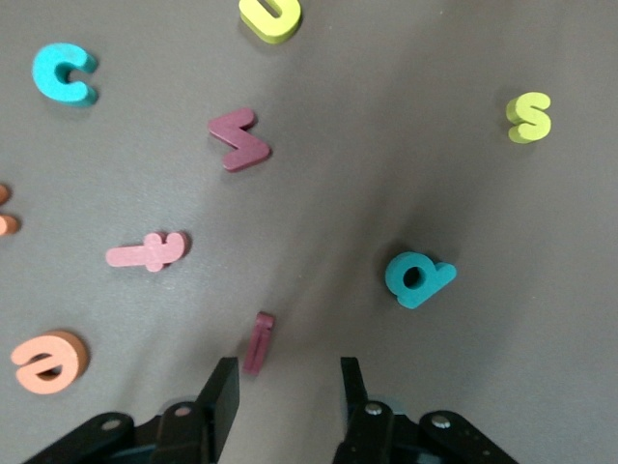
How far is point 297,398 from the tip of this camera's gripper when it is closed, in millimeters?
25

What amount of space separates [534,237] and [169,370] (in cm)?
19.8

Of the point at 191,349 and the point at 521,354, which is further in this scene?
the point at 521,354

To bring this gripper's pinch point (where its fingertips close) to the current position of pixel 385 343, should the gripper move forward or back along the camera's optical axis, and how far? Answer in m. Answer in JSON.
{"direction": "forward", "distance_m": 0.024}

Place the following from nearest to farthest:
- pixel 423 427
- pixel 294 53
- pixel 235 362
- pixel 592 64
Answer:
pixel 423 427 → pixel 235 362 → pixel 294 53 → pixel 592 64

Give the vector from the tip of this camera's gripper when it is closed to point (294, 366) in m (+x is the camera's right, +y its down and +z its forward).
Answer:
(0.002, 0.001, 0.018)

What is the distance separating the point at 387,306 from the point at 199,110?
0.13 metres

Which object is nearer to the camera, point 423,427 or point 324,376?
point 423,427

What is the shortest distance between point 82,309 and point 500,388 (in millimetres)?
212

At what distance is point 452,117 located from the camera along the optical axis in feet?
0.63

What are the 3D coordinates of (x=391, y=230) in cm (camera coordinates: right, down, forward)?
(4.0, -0.3, 18.8)

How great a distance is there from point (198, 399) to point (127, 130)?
121 millimetres

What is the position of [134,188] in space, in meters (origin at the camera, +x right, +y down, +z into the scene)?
(-0.081, -0.022, 0.170)

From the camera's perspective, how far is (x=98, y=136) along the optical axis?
0.17 metres

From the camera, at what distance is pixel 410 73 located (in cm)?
18.8

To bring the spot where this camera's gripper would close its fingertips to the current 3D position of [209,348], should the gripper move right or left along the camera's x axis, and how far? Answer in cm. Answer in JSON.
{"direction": "left", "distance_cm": 3.8}

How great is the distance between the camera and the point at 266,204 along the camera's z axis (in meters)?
0.18

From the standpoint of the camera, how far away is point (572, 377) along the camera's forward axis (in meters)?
0.20

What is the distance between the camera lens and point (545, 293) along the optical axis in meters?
0.20

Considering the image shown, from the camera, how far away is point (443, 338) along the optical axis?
192 mm

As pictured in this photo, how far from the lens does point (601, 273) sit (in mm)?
205

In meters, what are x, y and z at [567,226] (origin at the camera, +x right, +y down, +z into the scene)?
(0.139, -0.005, 0.202)

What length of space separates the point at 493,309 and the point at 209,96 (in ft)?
0.59

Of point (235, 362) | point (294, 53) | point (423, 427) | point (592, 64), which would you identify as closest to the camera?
point (423, 427)

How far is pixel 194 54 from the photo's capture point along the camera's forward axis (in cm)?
17.3

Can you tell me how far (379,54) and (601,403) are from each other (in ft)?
0.73
